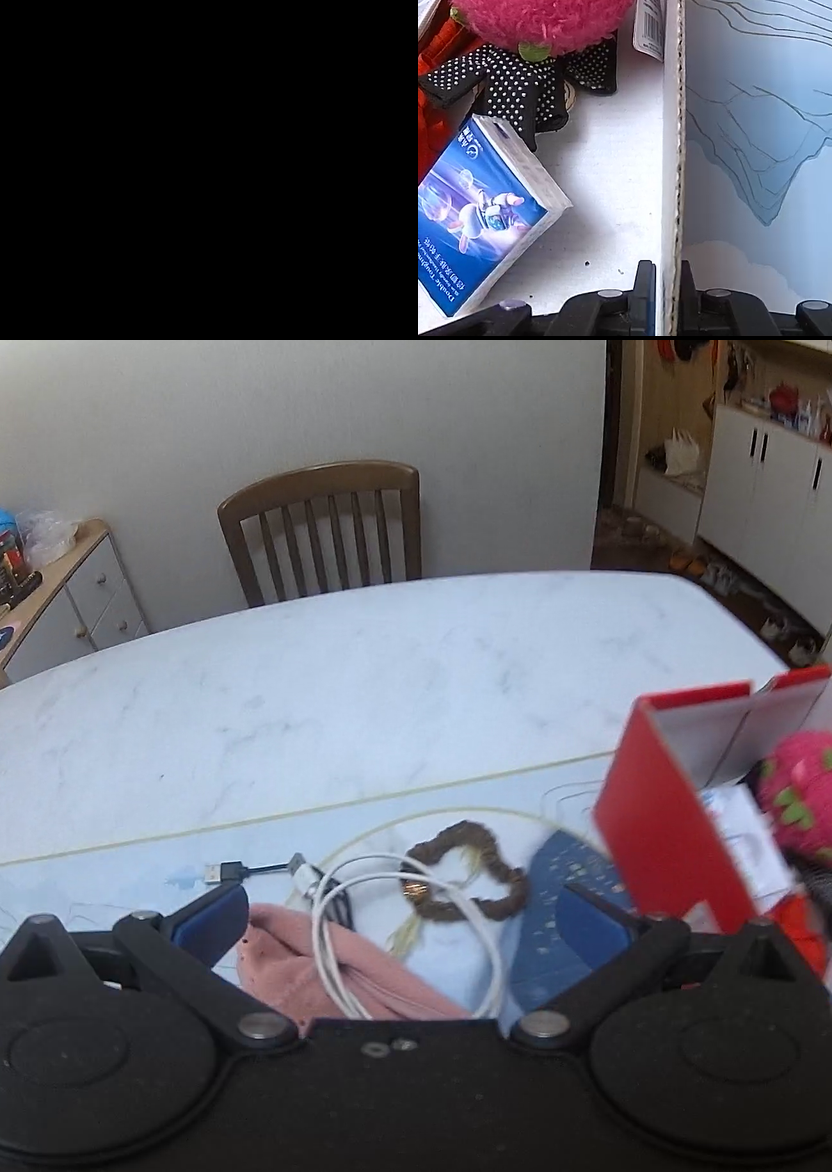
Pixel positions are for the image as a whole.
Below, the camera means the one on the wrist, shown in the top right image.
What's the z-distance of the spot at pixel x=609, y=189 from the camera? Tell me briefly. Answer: Relative to the camera, the spot at pixel x=609, y=189 sits at a depth of 20.6 cm.
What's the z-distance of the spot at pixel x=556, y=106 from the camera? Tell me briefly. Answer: Relative to the camera, the spot at pixel x=556, y=106 sits at a depth of 20.7 cm.
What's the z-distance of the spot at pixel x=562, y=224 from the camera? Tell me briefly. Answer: Relative to the camera, the spot at pixel x=562, y=224 sits at a depth of 20.1 cm.
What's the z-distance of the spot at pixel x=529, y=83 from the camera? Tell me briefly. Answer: Relative to the camera, the spot at pixel x=529, y=83 sits at a depth of 19.6 cm.
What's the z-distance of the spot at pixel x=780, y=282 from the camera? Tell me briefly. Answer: Relative to the camera, the spot at pixel x=780, y=282 sits at a depth of 17.6 cm.
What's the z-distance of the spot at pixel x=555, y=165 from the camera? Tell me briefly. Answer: Relative to the camera, the spot at pixel x=555, y=165 sits at a depth of 21.2 cm.
